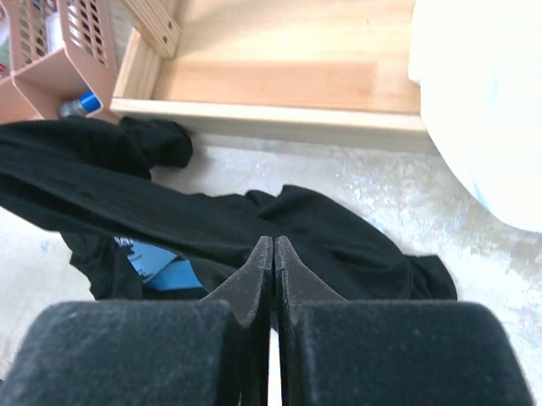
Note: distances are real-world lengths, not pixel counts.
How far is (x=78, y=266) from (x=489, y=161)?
1.508 feet

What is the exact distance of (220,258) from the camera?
232mm

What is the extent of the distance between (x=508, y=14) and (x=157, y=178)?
0.39m

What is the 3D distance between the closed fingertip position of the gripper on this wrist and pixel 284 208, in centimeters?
17.6

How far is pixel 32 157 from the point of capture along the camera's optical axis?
0.755 feet

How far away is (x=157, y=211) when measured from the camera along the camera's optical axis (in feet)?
0.80

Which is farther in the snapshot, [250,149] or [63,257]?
[63,257]

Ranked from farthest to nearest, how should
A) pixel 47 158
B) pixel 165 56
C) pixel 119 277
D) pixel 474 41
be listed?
pixel 165 56, pixel 119 277, pixel 474 41, pixel 47 158

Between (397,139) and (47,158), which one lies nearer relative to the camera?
(47,158)

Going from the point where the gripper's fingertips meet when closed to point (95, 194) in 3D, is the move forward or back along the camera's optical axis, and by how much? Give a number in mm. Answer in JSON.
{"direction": "forward", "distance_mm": 91}

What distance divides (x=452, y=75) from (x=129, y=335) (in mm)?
318

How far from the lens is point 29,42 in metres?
0.44

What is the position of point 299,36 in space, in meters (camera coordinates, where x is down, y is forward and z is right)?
(-0.201, 0.389, 0.027)

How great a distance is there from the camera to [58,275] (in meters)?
0.43

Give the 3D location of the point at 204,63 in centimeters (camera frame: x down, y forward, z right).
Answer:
(-18.3, 42.2, -9.2)

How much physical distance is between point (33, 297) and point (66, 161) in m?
0.30

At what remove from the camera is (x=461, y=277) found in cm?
29.7

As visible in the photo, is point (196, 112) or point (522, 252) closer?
point (522, 252)

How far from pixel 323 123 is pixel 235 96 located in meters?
0.14

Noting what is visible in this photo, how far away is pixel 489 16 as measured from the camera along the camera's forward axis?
0.29m

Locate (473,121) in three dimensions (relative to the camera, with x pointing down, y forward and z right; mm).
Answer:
(-68, 259, 155)

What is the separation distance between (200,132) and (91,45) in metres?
0.20

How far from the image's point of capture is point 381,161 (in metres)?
0.34

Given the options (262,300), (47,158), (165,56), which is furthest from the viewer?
(165,56)

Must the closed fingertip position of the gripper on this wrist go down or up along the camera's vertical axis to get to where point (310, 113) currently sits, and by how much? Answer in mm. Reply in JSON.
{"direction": "up", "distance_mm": 104}

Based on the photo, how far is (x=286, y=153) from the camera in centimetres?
37.1

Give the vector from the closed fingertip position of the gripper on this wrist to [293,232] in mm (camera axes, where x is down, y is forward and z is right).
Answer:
(7, 154, 16)
